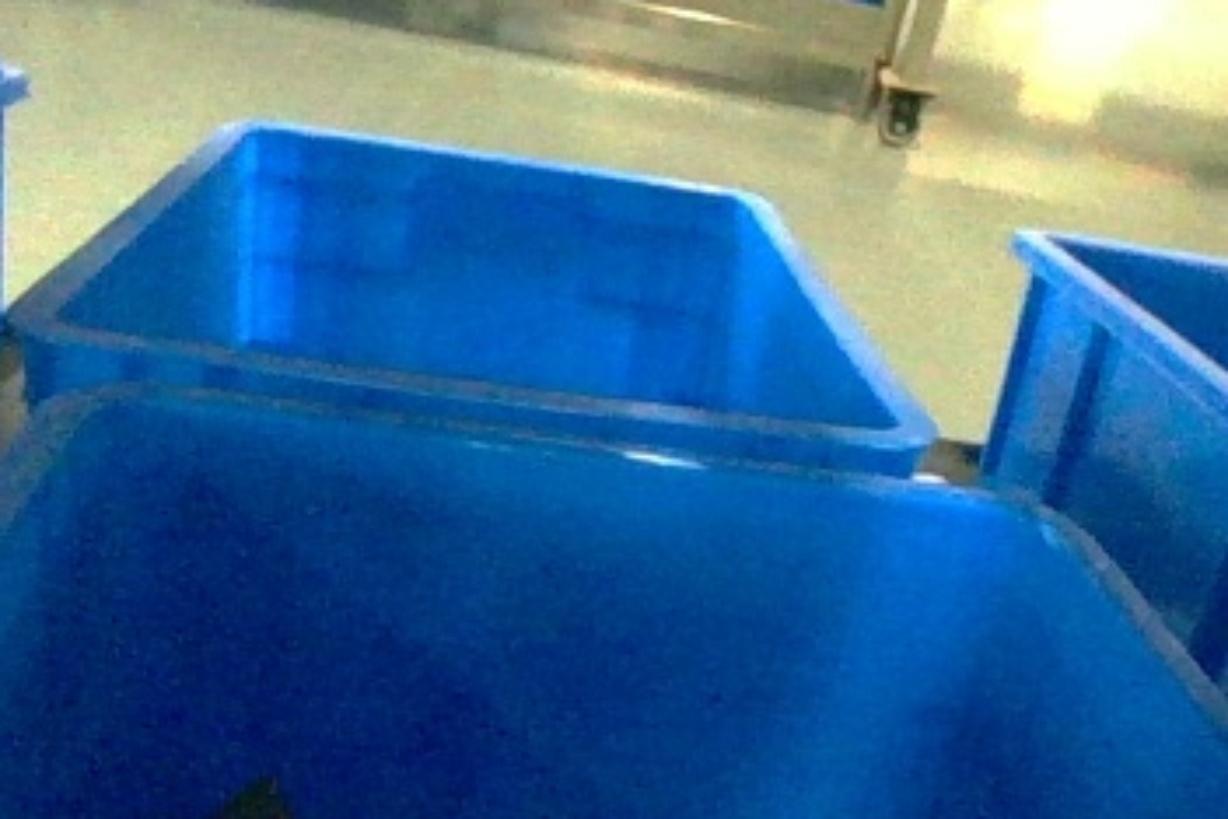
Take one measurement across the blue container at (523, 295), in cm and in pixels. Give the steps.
Actual span ≈ 32.0 cm
Edges: (76, 258), (850, 322)
Apparent span = √((850 − 76)² + (322 − 258)²) = 777 px
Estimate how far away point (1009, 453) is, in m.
0.889
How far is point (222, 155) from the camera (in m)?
0.746
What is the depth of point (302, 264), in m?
0.852
